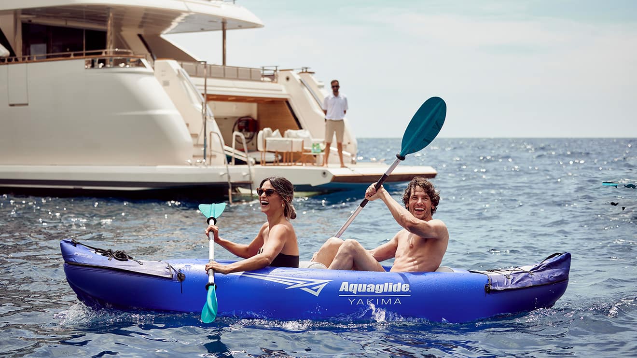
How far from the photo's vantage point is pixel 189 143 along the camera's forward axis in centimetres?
1307

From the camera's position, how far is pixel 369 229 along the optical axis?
429 inches

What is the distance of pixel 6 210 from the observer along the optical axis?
12.2 meters

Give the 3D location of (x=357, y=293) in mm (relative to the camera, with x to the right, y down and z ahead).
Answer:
(276, 802, 5219)

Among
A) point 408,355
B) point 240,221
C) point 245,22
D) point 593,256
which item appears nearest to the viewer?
point 408,355

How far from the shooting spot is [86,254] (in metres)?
5.35

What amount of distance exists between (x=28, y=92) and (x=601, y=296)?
1132 centimetres

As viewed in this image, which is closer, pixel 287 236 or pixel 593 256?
pixel 287 236

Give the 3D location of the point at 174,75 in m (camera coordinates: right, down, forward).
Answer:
(-2.64, -1.91, 13.64)

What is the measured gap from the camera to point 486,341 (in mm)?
4961

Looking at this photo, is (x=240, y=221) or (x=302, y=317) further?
(x=240, y=221)

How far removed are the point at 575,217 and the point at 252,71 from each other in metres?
7.35

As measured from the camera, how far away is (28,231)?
969cm

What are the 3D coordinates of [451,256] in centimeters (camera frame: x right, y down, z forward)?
(150, 88, 836)

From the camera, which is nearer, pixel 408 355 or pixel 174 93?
pixel 408 355

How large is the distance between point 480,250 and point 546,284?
3354mm

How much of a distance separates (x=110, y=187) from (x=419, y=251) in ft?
30.2

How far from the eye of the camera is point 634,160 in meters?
32.1

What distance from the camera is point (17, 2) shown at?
1430 cm

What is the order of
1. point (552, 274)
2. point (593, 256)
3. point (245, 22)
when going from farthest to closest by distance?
point (245, 22), point (593, 256), point (552, 274)

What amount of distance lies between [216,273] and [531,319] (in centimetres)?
231

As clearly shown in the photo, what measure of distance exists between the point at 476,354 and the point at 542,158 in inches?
1384

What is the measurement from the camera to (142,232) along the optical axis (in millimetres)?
9875
